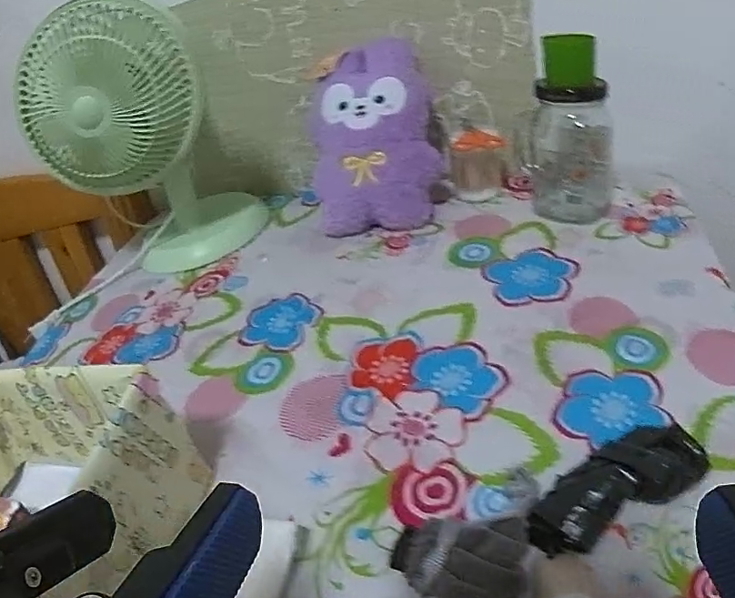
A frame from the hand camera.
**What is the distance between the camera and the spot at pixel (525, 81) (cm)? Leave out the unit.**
60.2

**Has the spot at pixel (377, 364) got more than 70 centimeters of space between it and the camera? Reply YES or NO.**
NO

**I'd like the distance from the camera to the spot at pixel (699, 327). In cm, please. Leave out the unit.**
37.2

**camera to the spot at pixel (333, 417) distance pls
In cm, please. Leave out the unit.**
37.8

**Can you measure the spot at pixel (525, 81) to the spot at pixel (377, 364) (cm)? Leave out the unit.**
39.5

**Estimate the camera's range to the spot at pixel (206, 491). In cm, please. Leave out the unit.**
34.2

